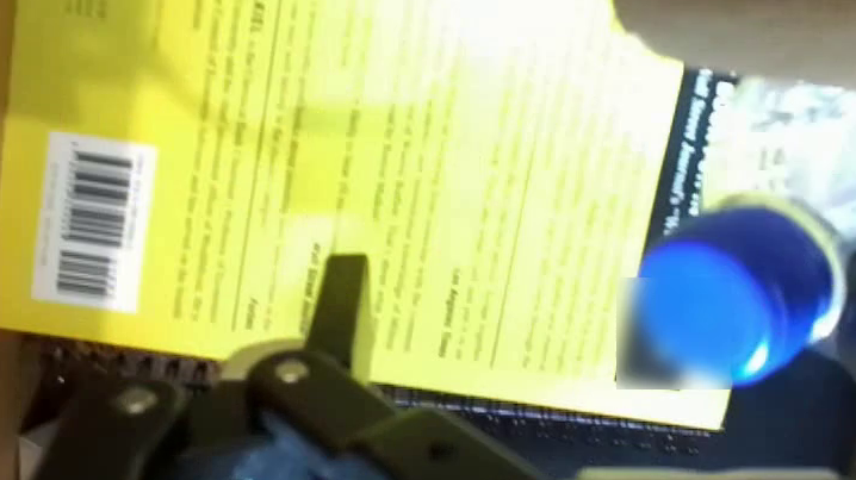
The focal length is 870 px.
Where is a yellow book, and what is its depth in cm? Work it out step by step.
Location: (346, 104)
Edge pixels: (12, 68), (660, 162)
Apparent size = √((660 − 12)² + (162 − 68)²) = 655 px
Actual size ≈ 17.5 cm
Distance from the camera = focal length × actual size / apparent size = 870 × 17.5 / 655 = 23.2 cm
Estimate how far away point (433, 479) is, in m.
0.088
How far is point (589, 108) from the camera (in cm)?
23.9
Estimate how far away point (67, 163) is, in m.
0.235
